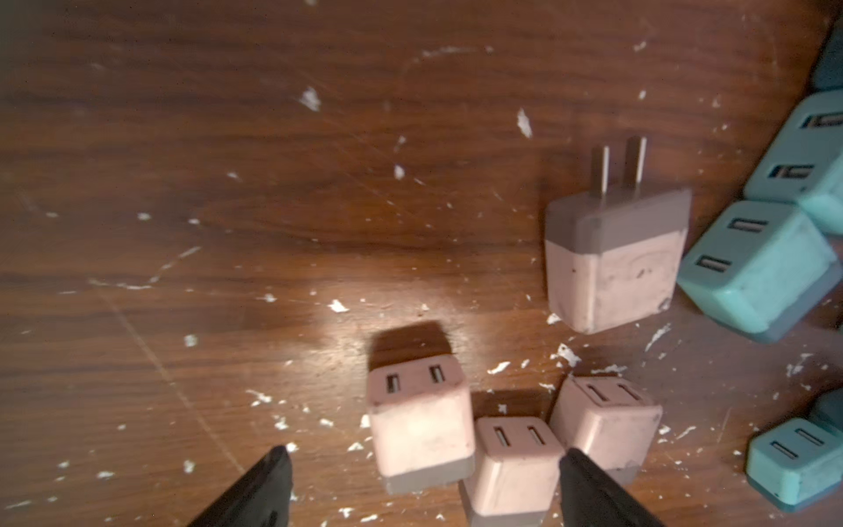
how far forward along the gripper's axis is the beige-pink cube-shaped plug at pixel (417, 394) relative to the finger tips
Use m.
About 0.02 m.

